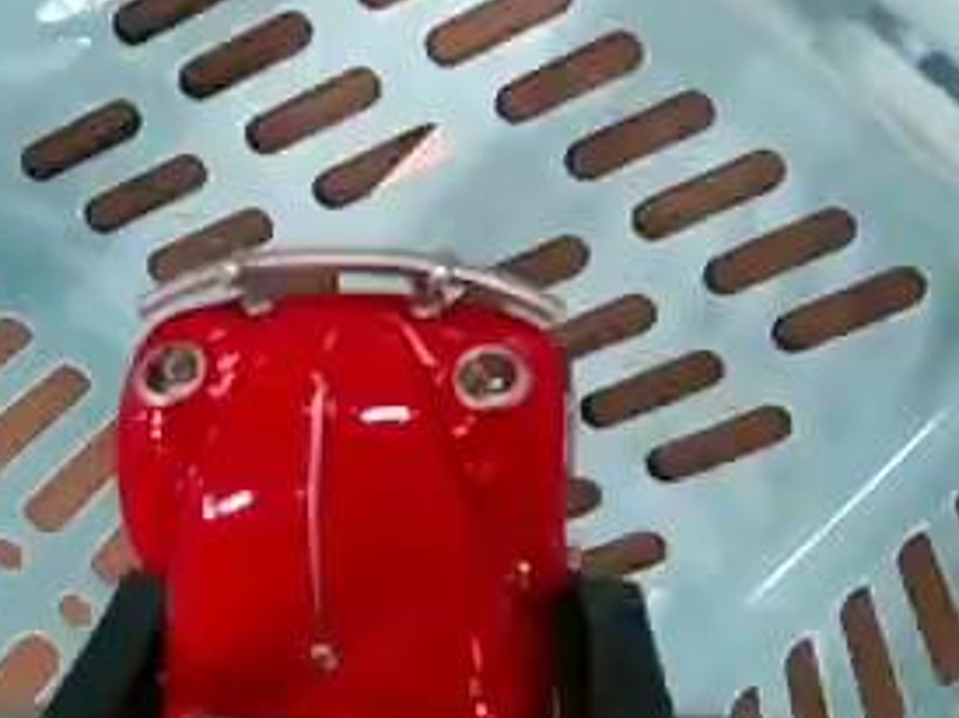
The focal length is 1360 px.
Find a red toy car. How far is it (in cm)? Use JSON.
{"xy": [341, 425], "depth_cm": 13.1}
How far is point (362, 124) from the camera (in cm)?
33.5
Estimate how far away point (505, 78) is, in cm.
32.6
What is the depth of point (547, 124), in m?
0.327
